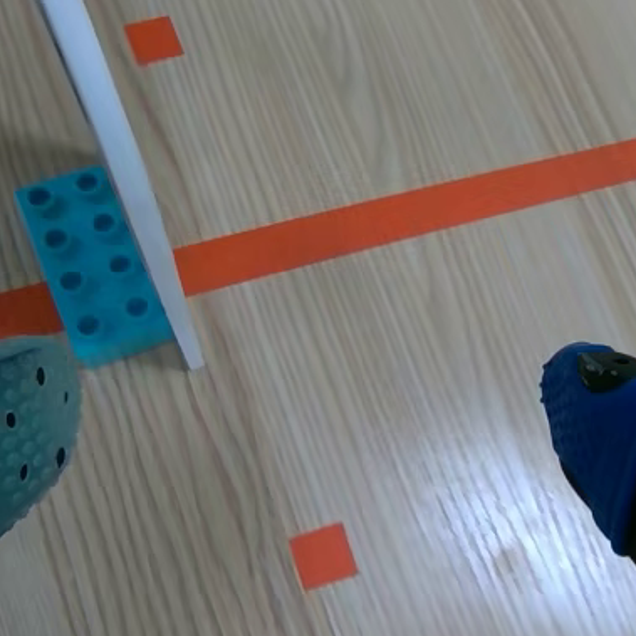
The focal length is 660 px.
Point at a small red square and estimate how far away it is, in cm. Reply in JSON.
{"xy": [323, 554], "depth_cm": 23.6}
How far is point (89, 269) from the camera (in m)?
0.221
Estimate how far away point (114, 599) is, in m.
0.218
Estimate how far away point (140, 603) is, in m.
0.219
